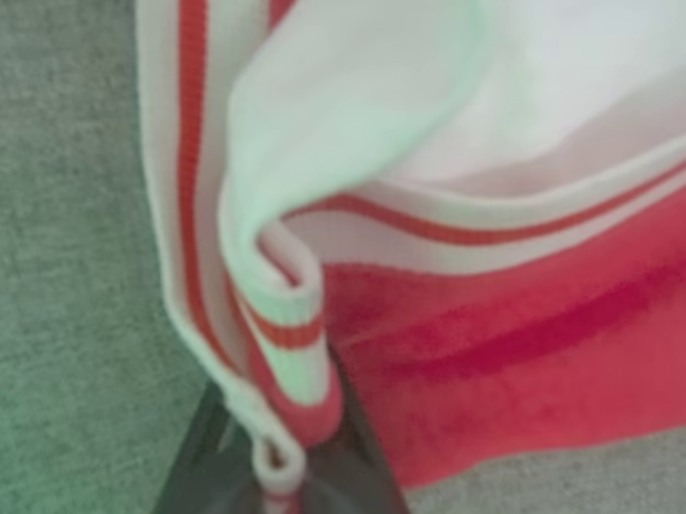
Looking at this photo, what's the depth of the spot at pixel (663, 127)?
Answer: I'd estimate 8.5 centimetres.
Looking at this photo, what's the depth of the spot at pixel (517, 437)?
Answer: I'd estimate 9.9 centimetres.
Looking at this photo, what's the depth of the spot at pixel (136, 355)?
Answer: I'd estimate 8.6 centimetres.
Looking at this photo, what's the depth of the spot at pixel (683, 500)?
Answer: I'd estimate 11.8 centimetres.
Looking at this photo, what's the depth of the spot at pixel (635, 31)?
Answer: I'd estimate 8.2 centimetres.
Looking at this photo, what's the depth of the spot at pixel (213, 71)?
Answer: I'd estimate 7.4 centimetres.
